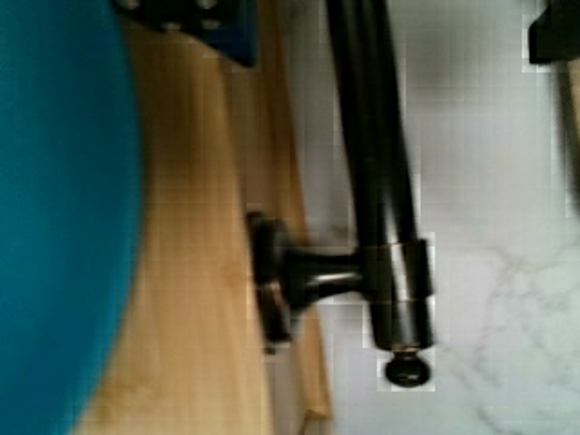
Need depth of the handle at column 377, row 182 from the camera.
Close to 18.7 cm.
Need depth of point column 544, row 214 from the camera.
Close to 26.3 cm.
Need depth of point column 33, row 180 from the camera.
Close to 15.9 cm.
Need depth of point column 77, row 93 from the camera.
Close to 14.7 cm.
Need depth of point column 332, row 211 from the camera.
Close to 27.7 cm.
